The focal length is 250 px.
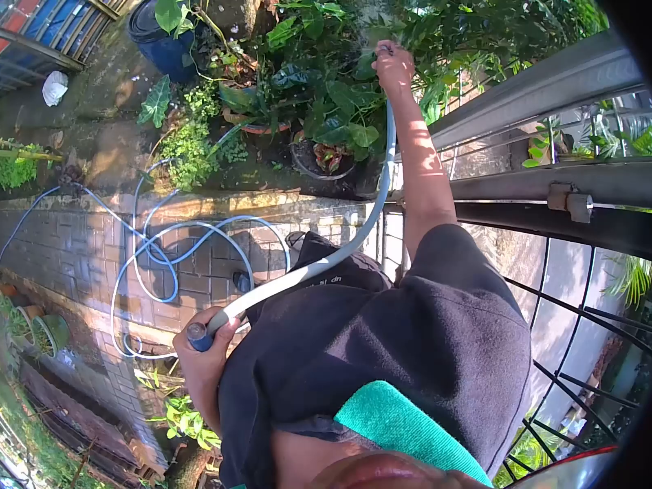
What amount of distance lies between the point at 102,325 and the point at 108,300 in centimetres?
28.0

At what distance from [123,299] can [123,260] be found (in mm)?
274

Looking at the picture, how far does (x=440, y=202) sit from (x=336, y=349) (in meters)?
0.254

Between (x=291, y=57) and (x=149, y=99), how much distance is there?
618 mm

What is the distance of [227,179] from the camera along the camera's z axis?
1.274 m

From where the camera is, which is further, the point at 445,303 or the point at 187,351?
the point at 187,351

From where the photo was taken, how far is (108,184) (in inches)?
43.08

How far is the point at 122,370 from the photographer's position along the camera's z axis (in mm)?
1269

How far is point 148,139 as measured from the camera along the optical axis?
3.575 ft

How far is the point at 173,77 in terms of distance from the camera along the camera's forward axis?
822 mm

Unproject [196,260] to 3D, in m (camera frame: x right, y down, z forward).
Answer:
(-0.690, 0.087, 1.216)

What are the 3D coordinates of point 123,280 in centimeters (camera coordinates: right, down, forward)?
(-124.7, 23.8, 117.0)

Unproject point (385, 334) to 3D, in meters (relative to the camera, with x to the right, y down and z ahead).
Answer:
(0.049, 0.072, 0.188)

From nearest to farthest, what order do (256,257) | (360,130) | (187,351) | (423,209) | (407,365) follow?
(407,365) < (187,351) < (423,209) < (360,130) < (256,257)

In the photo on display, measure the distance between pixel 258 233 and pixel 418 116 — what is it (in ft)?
3.352

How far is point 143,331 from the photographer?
1.282 m

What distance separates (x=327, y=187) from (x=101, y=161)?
1.469 meters

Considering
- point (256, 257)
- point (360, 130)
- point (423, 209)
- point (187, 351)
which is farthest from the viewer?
point (256, 257)

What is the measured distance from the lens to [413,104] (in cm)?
33.1

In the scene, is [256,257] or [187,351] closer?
[187,351]

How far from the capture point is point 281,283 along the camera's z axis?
11.83 inches

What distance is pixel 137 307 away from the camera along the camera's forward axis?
121.2 centimetres
